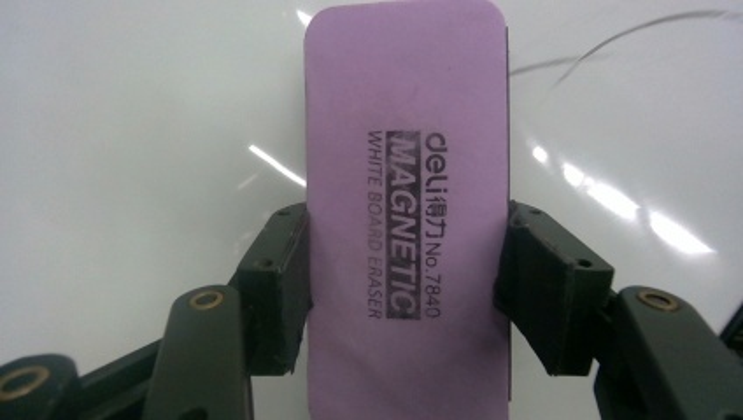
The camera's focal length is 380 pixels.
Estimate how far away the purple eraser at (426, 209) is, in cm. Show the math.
Actual size ≈ 4.8 cm
Endpoints: (308, 211), (504, 209)
Apparent size = √((504 - 308)² + (211 - 209)²) = 196 px
Depth = focal length × actual size / apparent size = 380 × 4.8 / 196 = 9.3 cm
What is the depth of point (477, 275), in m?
0.09
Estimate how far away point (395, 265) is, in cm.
9.4
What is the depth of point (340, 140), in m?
0.09
